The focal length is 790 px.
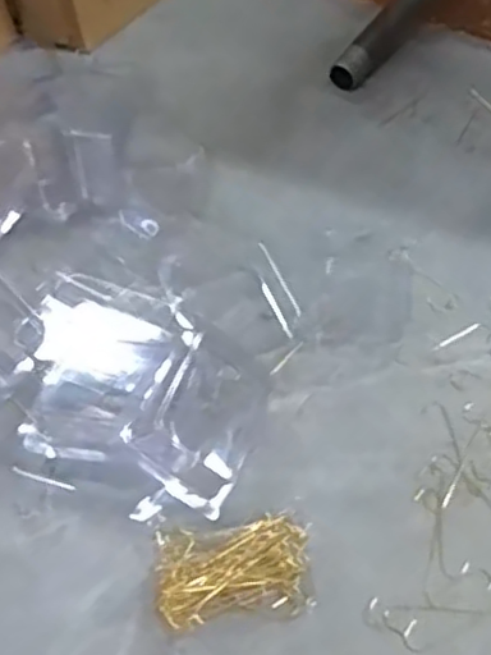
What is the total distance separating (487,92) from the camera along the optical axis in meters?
0.645

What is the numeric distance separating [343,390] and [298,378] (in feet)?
0.091

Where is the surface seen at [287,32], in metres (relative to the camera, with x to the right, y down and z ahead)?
(0.038, -0.249, 0.679)

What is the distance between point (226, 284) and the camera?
51.7cm

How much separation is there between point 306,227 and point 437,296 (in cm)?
10.4

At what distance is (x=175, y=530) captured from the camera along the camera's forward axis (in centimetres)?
39.5

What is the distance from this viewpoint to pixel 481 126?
62.1 centimetres

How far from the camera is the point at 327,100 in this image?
2.101 ft

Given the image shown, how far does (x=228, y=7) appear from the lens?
707 mm

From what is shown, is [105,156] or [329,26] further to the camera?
[329,26]

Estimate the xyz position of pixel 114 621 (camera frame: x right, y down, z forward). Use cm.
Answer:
(-6.0, 13.9, 38.2)

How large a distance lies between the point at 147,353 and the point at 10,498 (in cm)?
10.8

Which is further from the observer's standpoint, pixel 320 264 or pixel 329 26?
pixel 329 26

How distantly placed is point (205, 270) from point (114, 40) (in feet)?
0.978

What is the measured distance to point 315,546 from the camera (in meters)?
0.391

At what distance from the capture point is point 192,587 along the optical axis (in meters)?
0.370

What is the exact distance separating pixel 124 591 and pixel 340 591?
10.4 centimetres

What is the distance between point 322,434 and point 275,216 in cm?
17.4

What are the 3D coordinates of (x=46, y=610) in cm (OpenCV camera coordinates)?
(-9.3, 13.6, 39.1)

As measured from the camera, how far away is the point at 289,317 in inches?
19.40
